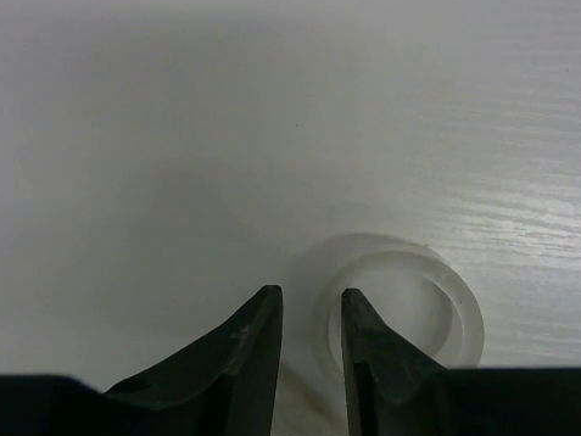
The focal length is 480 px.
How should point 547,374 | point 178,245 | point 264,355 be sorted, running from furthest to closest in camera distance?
point 178,245 > point 264,355 > point 547,374

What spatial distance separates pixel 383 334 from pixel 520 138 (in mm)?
78

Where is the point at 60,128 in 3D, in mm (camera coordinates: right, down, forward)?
(-76, -30, 166)

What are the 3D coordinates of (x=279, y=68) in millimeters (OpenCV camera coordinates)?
(-3, -46, 149)

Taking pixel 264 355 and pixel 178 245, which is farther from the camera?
pixel 178 245

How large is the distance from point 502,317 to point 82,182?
145 mm

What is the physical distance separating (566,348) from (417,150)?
78 mm

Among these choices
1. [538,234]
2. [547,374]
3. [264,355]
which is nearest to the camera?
[547,374]

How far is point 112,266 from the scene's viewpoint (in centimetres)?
16.7

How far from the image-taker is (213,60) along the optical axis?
0.502 ft

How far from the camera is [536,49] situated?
13.4 centimetres

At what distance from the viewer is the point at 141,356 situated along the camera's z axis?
16.8 centimetres

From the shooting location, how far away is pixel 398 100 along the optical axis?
14.3 centimetres

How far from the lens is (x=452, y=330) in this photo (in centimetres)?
14.5

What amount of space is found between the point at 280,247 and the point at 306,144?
0.111 ft

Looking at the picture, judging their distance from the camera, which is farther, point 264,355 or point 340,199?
point 340,199

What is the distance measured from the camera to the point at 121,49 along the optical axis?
159 mm

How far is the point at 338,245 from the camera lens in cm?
15.0

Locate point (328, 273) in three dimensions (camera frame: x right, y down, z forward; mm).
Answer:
(12, 18, 151)

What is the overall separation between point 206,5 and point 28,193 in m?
0.088

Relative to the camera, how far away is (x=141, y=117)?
16.0cm

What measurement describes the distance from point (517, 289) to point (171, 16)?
137mm
